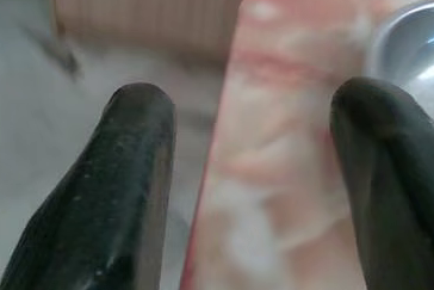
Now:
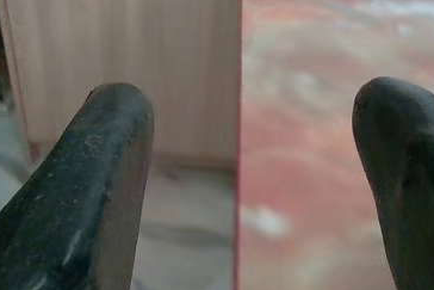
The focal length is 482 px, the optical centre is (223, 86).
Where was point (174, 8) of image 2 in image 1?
out of view
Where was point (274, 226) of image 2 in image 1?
[268, 12]
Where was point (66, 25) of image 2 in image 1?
out of view
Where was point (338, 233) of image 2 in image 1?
[316, 25]
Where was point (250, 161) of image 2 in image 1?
out of view
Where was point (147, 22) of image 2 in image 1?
out of view
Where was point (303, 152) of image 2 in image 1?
out of view
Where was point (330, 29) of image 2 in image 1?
out of view
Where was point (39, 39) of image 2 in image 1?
out of view
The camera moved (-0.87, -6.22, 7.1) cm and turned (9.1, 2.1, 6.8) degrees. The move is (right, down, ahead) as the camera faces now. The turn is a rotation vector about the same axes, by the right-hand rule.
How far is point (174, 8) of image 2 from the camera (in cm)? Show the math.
Same point in image 1: out of view, so can't triangulate
Depth ~ 97.5 cm
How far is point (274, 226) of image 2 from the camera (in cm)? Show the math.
Same point in image 1: (268, 12)
Lens distortion: small
Without the rotation = (268, 12) rotated by (-9.1, -2.1, -6.8) degrees = (245, 85)
Parallax in y = 85 - 226 = -141 px
Pixels from centre = 85 - 86 = -1 px
Depth = (focal length * move down - pixels from centre * move ahead) / parallax = (482 * (-6.22) - (-1) * 7.1) / (-141) = (-2998.04 - (-7.1)) / (-141) = -2990.94 / (-141) = 21.2 cm
